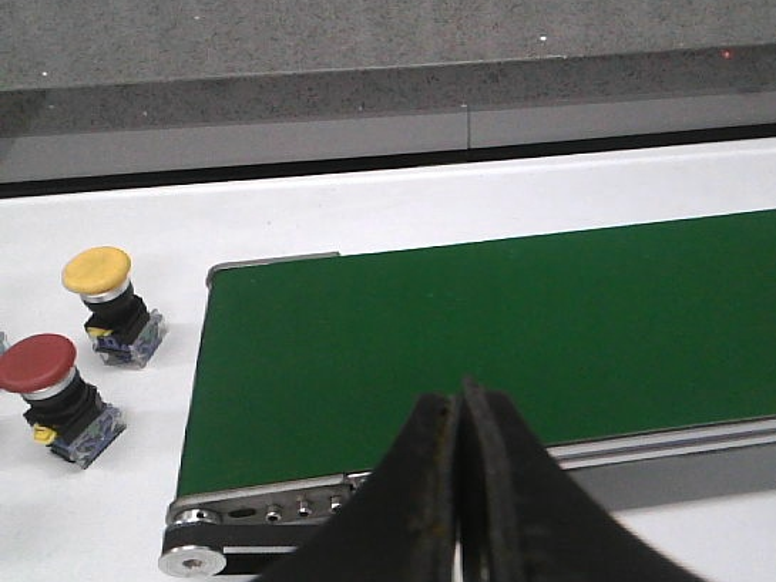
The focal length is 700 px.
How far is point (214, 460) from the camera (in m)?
0.328
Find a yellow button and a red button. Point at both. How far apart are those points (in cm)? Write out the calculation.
Yellow button: at (100, 268), depth ~ 41.5 cm
Red button: at (39, 360), depth ~ 36.4 cm
Offset in the image plane ~ 4.9 cm
Depth offset = 41.5 - 36.4 = 5.1 cm
Straight-line distance = sqrt(offset in the image plane**2 + depth offset**2) = sqrt(4.9**2 + 5.1**2) = 7.1 cm
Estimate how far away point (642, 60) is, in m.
0.565
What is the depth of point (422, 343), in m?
0.378
